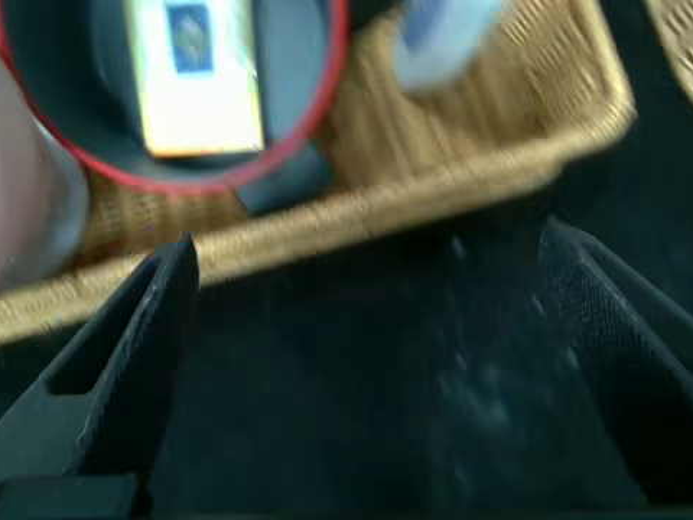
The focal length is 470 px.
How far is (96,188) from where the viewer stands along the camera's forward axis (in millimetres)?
266

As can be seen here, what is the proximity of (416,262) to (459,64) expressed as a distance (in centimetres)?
10.9

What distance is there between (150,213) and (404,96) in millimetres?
167

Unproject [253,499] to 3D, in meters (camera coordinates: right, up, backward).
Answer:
(-0.050, -0.128, -0.247)

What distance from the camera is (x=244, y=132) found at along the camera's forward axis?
0.257m

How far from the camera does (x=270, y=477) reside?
0.249m

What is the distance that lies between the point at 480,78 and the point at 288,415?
0.755 feet

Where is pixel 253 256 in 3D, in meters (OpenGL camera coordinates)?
(-0.050, 0.002, -0.247)

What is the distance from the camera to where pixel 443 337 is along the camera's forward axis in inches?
10.55

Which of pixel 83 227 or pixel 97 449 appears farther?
pixel 83 227

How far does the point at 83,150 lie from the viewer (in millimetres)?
220

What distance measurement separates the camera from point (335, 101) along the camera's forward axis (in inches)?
11.11

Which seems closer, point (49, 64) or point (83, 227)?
point (49, 64)

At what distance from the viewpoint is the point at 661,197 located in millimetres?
291

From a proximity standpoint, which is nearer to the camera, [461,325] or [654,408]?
[654,408]

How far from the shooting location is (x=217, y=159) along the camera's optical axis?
258 millimetres

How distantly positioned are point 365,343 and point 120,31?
22.2 cm

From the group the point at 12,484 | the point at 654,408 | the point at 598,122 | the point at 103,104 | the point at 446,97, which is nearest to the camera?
the point at 12,484

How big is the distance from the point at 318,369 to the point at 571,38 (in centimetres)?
22.2

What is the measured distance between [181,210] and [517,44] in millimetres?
226

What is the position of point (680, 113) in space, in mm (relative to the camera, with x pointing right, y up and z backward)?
(213, 93, -301)

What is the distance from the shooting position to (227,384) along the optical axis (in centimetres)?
25.7

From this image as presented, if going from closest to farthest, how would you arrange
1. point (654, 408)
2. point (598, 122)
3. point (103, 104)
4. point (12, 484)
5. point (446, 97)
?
point (12, 484)
point (654, 408)
point (598, 122)
point (103, 104)
point (446, 97)
